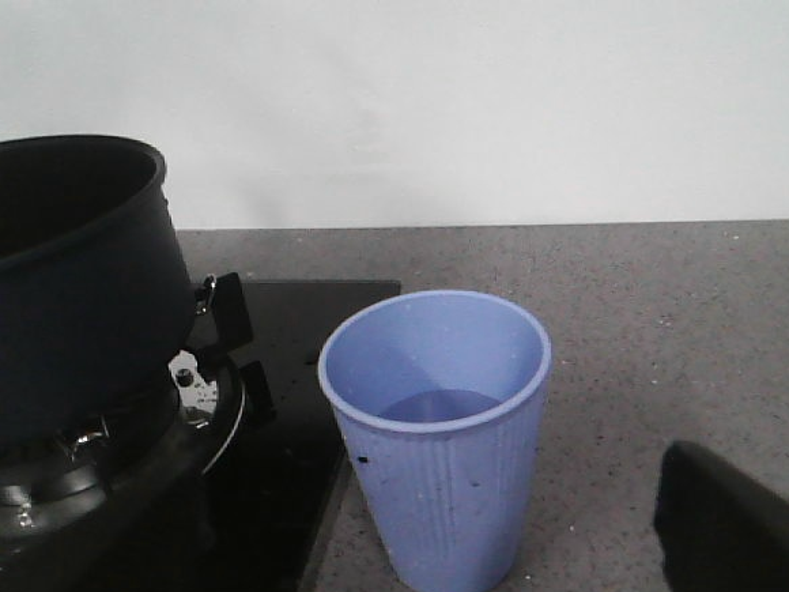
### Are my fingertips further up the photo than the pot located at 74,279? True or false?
False.

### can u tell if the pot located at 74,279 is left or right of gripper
Left, that's it.

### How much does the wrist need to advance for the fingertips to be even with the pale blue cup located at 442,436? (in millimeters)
80 mm from the fingertips.

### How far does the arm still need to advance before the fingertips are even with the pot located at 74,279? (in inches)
5.8 in or so.

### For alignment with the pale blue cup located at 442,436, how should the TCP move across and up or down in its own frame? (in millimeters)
Move 2 mm right and 37 mm down.

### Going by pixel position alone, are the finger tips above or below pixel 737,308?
In the image, the finger tips are below pixel 737,308.

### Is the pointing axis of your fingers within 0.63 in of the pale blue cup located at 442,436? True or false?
false

